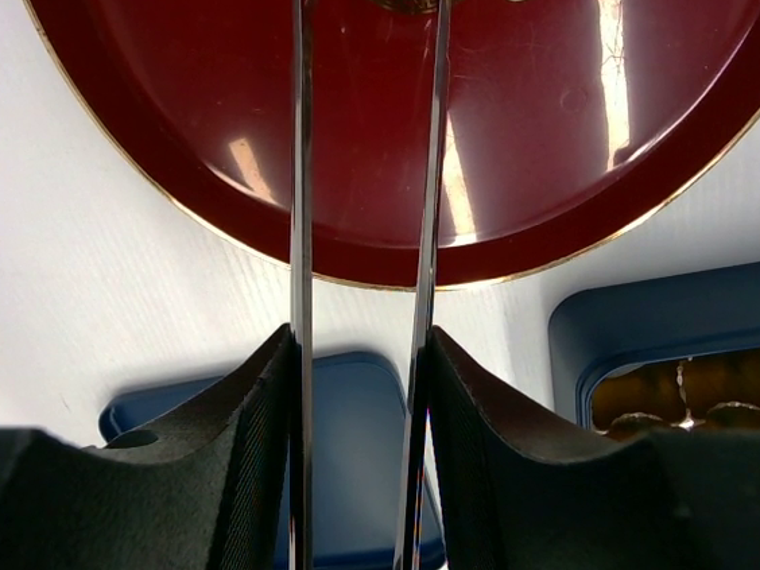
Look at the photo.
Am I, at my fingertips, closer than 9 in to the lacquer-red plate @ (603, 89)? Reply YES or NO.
YES
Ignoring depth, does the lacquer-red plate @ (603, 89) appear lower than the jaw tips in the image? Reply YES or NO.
NO
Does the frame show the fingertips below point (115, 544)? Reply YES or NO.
NO
